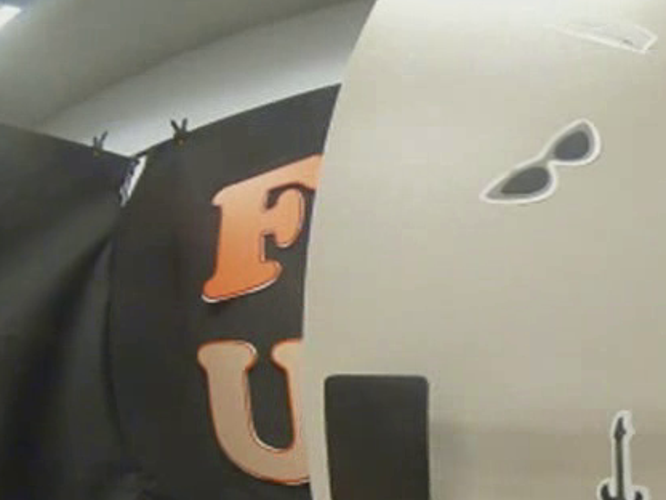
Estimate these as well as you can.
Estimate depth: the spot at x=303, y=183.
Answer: roughly 1.028m
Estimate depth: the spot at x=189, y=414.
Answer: roughly 1.016m
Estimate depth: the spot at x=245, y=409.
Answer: roughly 0.941m
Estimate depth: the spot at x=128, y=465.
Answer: roughly 1.039m
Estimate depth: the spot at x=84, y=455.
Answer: roughly 0.978m
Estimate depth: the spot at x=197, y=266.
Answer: roughly 1.112m
